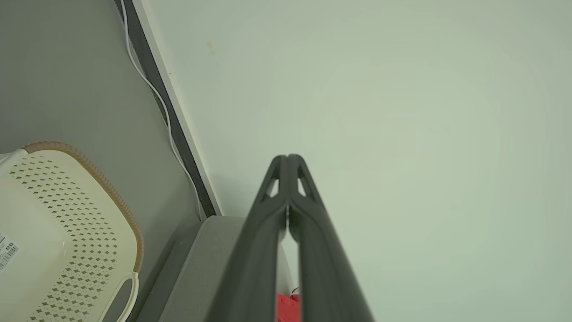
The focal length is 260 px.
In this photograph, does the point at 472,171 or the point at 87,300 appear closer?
the point at 87,300

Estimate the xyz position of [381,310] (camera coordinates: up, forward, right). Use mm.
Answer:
(-647, 1168, 408)

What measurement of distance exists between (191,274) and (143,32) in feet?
1.790

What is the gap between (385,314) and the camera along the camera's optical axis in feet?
3.910

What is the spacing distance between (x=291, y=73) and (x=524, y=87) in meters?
0.469

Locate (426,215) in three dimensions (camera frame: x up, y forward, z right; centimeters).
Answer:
(-15.7, 78.0, 40.4)

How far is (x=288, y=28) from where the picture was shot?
517 millimetres

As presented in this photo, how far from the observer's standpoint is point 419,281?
3.259 ft

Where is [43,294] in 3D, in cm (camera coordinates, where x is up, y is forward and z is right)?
(-20.9, 38.7, -37.7)

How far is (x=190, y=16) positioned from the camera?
526mm

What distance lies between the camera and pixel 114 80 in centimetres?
51.1

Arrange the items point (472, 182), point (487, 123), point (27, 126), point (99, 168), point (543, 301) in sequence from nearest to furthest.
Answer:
point (27, 126), point (99, 168), point (487, 123), point (472, 182), point (543, 301)

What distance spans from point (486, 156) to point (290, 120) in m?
0.472

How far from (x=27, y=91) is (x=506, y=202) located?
1045 mm

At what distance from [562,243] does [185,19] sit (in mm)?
1164

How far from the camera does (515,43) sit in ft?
1.540

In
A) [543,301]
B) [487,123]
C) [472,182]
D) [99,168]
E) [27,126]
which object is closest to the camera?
[27,126]

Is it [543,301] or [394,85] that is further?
[543,301]

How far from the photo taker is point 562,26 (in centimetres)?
43.8

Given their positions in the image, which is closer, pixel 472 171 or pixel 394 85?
pixel 394 85

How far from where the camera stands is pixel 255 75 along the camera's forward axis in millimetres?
590

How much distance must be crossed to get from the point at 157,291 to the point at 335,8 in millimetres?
713

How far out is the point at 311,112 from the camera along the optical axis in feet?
2.076
